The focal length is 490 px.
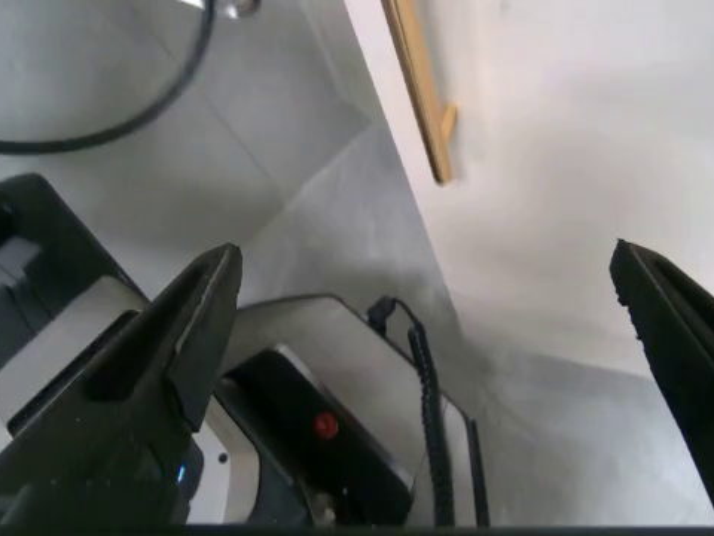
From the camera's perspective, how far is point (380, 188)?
958 millimetres

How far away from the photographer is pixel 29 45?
1.979ft

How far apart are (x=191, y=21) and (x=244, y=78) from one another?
124 millimetres

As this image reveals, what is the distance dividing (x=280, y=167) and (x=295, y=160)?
3.3cm

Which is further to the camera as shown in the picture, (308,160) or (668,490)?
(308,160)

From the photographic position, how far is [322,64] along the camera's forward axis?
874 millimetres

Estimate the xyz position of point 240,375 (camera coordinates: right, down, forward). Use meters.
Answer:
(-0.163, 0.152, 0.701)

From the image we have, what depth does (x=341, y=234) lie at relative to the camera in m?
0.97

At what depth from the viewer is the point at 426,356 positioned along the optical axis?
70.8cm

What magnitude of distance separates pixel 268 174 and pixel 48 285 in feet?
1.67

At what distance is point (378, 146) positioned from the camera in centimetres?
98.5

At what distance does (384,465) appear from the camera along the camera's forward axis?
2.166 ft

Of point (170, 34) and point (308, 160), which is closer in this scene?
point (170, 34)

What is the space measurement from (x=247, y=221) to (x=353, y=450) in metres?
0.53

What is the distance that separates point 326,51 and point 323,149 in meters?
0.20

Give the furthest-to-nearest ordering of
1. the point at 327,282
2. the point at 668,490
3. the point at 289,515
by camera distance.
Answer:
the point at 327,282 > the point at 668,490 > the point at 289,515

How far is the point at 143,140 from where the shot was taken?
769 mm

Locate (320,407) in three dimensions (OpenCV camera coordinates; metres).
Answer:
(-0.050, 0.194, 0.688)

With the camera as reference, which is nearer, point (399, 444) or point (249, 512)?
point (249, 512)

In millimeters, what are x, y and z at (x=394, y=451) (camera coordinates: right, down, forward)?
(54, 255, 676)

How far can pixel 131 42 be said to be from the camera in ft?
2.18

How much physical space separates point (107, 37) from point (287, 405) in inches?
21.15

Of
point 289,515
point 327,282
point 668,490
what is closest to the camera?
point 289,515
